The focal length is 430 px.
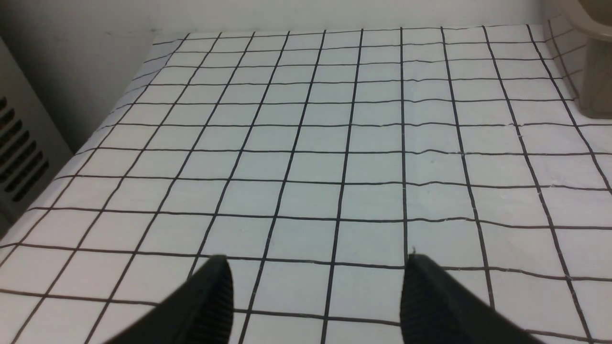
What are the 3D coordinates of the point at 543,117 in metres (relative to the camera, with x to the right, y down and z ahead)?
(0.202, -0.052, 0.372)

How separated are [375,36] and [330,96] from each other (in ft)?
0.45

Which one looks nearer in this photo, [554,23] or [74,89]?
[554,23]

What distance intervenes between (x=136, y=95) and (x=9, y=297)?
0.836 feet

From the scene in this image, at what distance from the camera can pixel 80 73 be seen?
67.1cm

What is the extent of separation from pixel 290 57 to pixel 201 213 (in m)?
0.25

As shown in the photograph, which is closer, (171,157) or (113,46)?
(171,157)

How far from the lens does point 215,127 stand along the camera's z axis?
0.41 metres

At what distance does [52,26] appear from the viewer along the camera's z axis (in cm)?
62.3

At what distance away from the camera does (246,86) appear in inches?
18.43

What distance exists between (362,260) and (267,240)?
68 mm

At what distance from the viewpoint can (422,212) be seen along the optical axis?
12.01 inches

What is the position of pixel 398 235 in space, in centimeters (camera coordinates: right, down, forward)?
(6.1, 3.9, 29.2)

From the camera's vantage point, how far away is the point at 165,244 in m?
0.31

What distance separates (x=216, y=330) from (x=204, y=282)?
1.3 centimetres

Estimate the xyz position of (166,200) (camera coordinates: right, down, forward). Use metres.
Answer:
(-0.112, 0.018, 0.344)

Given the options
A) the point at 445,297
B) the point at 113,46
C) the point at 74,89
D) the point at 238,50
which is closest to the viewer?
the point at 445,297

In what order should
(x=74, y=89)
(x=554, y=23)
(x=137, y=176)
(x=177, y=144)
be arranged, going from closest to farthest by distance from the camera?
(x=137, y=176), (x=177, y=144), (x=554, y=23), (x=74, y=89)

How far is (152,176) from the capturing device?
36.9 centimetres

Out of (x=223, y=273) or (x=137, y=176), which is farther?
(x=137, y=176)

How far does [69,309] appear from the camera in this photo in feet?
0.90

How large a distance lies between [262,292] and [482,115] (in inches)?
9.84

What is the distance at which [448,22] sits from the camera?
52.1cm
